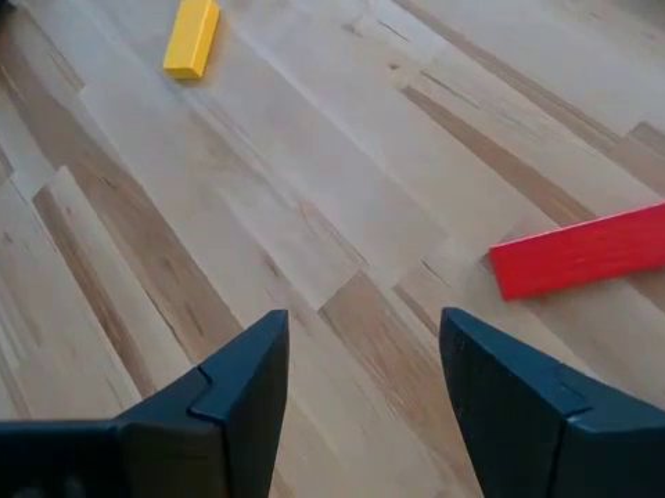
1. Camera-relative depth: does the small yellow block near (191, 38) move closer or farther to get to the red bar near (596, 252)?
Closer
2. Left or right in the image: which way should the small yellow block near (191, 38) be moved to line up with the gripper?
Right
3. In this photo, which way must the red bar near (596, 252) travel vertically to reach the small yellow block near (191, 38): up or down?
Up
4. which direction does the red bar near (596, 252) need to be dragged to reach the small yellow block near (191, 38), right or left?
Left
